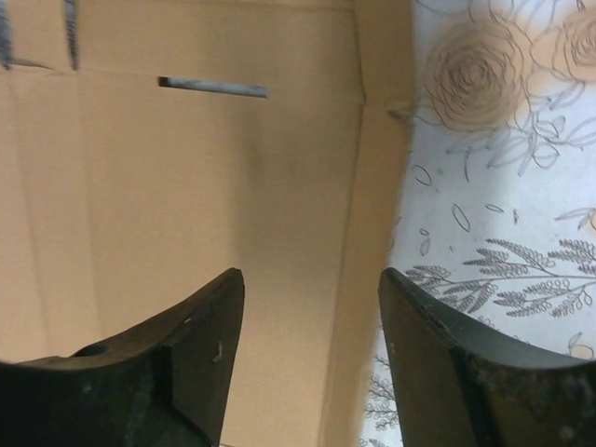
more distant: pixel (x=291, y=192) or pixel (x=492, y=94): pixel (x=291, y=192)
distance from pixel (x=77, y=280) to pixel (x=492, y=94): 226 mm
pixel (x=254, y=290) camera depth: 201 mm
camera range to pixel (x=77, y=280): 227 mm
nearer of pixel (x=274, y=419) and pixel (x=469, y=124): pixel (x=469, y=124)
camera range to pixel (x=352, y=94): 167 mm
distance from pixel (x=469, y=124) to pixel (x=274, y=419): 177 mm
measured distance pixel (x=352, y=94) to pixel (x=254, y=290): 103 mm
